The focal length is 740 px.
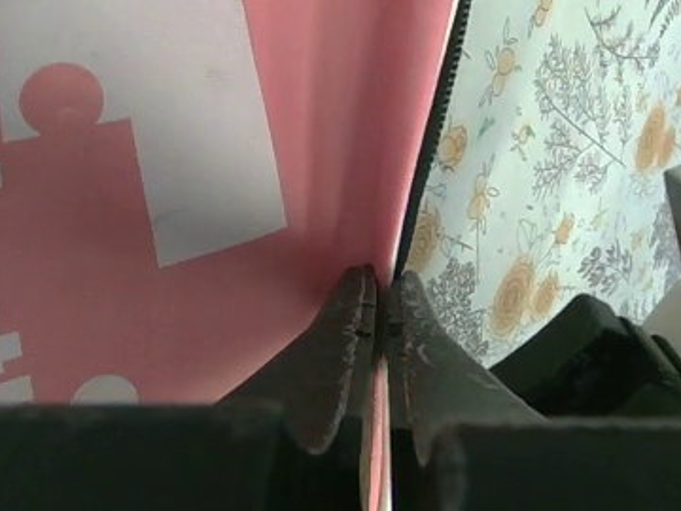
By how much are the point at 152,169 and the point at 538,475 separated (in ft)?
0.367

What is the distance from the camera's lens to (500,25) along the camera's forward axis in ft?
0.902

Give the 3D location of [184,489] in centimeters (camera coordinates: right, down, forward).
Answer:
(-0.7, 1.1, 3.7)

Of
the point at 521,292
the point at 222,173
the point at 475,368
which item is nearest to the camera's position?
the point at 475,368

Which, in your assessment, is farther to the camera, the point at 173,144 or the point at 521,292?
the point at 521,292

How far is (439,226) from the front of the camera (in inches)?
11.43

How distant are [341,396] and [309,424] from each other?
1.1 cm

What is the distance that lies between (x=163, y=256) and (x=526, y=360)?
11.9 centimetres

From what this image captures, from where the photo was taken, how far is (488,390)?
0.285 feet

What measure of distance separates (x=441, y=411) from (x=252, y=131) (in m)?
0.077

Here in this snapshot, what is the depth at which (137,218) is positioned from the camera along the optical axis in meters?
0.134

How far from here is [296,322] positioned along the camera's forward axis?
0.154 m

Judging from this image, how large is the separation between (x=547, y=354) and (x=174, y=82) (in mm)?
133

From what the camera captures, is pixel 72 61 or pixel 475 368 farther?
pixel 72 61

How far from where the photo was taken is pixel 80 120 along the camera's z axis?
0.124 meters

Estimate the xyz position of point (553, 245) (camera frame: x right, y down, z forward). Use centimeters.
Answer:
(11.3, -0.6, 38.7)

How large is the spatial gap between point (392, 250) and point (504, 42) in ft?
0.578

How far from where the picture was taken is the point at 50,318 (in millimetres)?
131

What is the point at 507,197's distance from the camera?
32.8cm

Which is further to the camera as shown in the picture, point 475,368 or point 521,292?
point 521,292

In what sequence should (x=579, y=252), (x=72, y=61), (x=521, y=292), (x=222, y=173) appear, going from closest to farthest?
(x=72, y=61) → (x=222, y=173) → (x=521, y=292) → (x=579, y=252)

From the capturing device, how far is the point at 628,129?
1.377ft

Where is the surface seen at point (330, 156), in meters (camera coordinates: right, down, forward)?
(-0.002, -0.019, 0.142)
